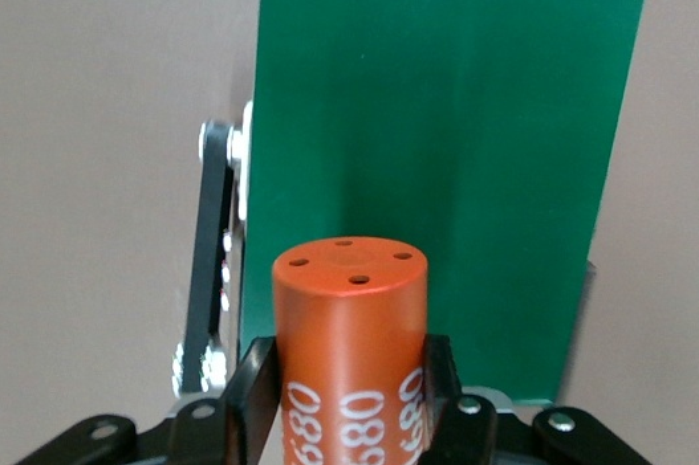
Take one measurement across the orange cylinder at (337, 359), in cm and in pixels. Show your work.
True span ≈ 3.9 cm
Edge pixels: (280, 359), (421, 359)
Apparent span = 421 - 280 = 141 px
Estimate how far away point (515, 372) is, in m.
0.24
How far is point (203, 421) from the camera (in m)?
0.11
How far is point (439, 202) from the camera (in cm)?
21.3
